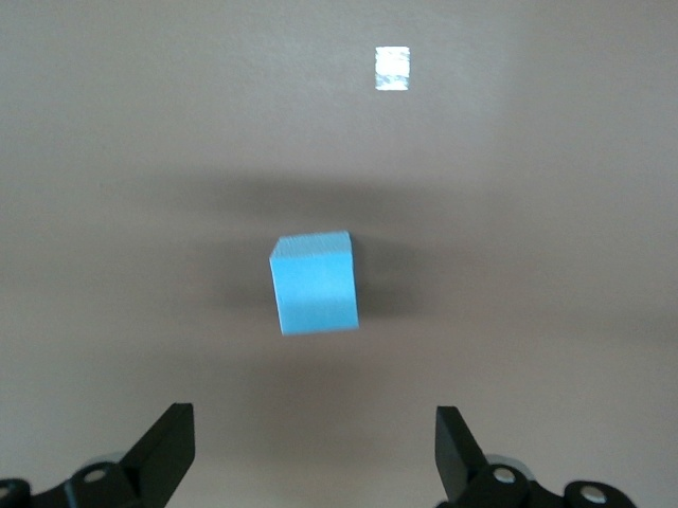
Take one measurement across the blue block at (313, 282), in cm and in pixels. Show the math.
True span: about 5.6 cm
Edge pixels: (274, 286), (352, 279)
Apparent span = sqrt((352 - 274)^2 + (286 - 279)^2) = 78 px
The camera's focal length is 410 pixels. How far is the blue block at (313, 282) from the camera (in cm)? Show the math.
Depth = focal length * true span / apparent span = 410 * 5.6 / 78 = 29.4 cm
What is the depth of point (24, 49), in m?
0.303
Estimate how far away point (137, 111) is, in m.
0.318
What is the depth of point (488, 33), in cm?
30.2
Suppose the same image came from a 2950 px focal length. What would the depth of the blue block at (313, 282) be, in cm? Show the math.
Depth = focal length * true span / apparent span = 2950 * 5.6 / 78 = 211.8 cm
